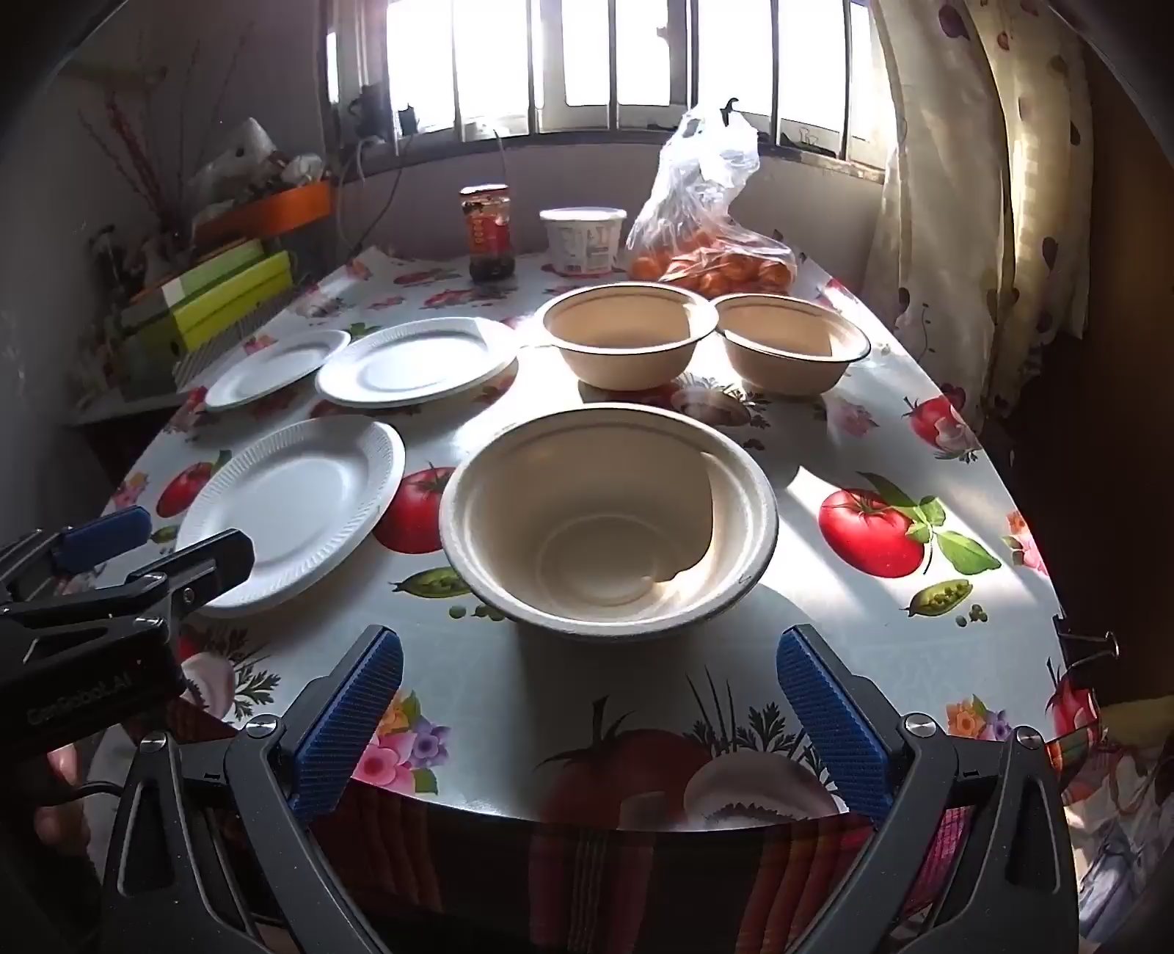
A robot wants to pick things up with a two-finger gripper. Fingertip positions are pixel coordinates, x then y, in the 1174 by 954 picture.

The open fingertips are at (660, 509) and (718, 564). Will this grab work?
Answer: No

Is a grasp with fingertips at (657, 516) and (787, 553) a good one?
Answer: Yes

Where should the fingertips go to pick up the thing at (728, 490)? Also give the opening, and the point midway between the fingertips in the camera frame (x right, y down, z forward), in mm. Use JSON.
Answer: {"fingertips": [[668, 548], [790, 516]], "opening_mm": 66, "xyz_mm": [67, 15, 197]}

